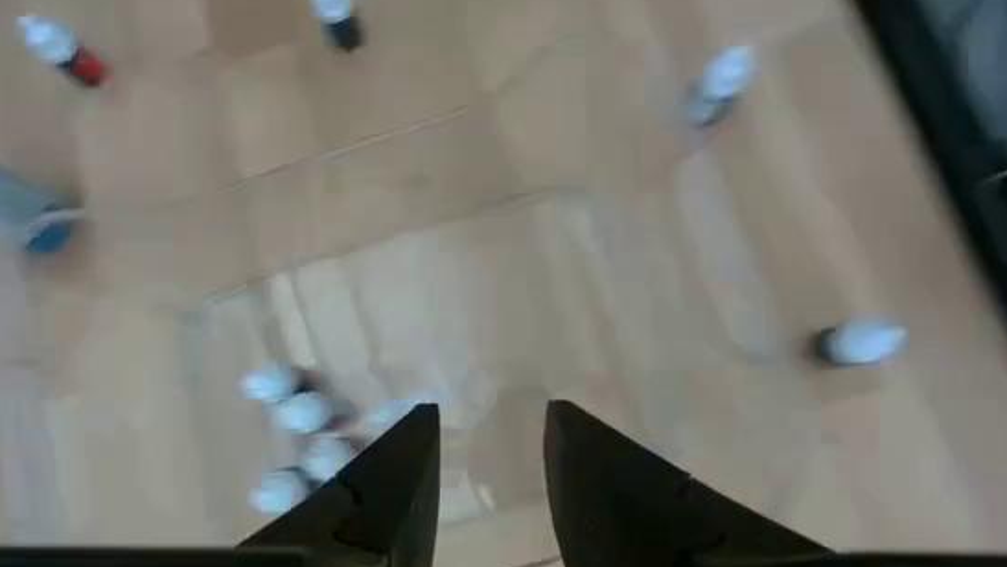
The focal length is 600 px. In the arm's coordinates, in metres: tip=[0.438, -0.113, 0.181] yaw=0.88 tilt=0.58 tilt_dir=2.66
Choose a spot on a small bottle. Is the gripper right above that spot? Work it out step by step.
Small bottle: pixel (52, 41)
Spot straight below the gripper: (518, 444)
Gap right in the image ≈ -0.251 m
Gap up in the image ≈ 0.219 m
Image right, in the arm's axes = (cos(yaw), sin(yaw)) = (cos(0.88), sin(0.88)) = (0.637, 0.771)
Image up, in the arm's axes = (-sin(yaw), cos(yaw)) = (-0.771, 0.637)
Move = gap right × image right + gap up × image up = -0.251 × (0.637, 0.771) + 0.219 × (-0.771, 0.637) = (-0.329, -0.054) m
Target = tip + move = (0.438, -0.113) + (-0.329, -0.054) = (0.109, -0.167) m
Length of the move = √((-0.329)² + (-0.054)²) = 0.333 m
Lined up (within 0.02 m)? 0.333 ≥ 0.02, so no
